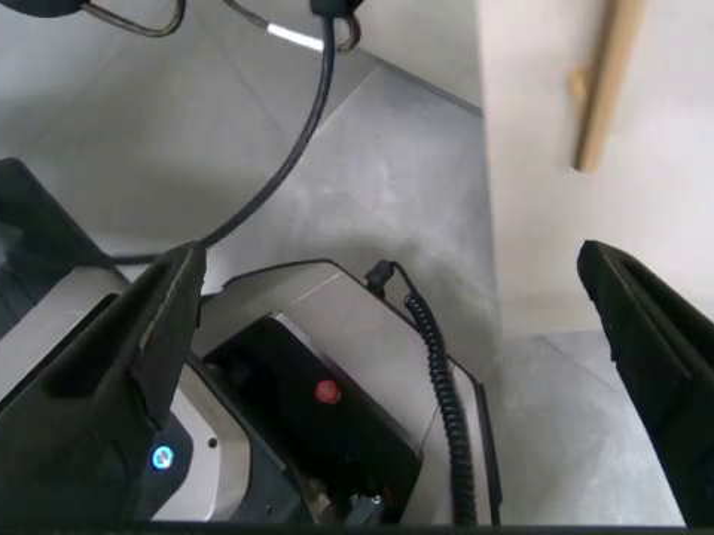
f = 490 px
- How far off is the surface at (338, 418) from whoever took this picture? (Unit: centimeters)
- I'd estimate 56 centimeters.
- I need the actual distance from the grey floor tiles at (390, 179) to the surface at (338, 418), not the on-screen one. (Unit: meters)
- Estimated: 0.45 meters.
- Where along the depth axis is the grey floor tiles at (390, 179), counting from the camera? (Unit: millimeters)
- It's 854 millimeters away.
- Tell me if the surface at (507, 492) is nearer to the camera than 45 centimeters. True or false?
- False.
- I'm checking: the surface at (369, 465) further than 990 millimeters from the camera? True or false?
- False.
